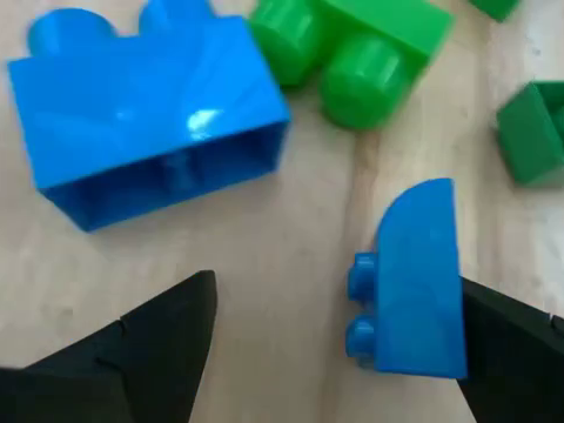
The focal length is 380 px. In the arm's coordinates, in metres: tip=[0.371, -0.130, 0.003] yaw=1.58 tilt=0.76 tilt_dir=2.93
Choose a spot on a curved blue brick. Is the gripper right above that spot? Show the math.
Curved blue brick: pixel (415, 282)
Where the gripper would land: (306, 290)
Offset right in the image: about 0.014 m
Offset up in the image: about -0.006 m (measured in the arm's xy plane; from this camera angle, the point appears above the landing spot)
Image right, in the arm's axes = (cos(yaw), sin(yaw)) = (cos(1.58), sin(1.58)) = (-0.009, 1.000)
Image up, in the arm's axes = (-sin(yaw), cos(yaw)) = (-1.000, -0.009)
Move = offset right * image right + offset up * image up = 0.014 * (-0.009, 1.000) + (-0.006) * (-1.000, -0.009) = (0.006, 0.014) m
Goal = tip + move = (0.371, -0.130) + (0.006, 0.014) = (0.377, -0.116) m
Length of the move = sqrt(0.006^2 + 0.014^2) = 0.015 m
Lined up (within 0.02 m)? 0.015 < 0.02, so yes
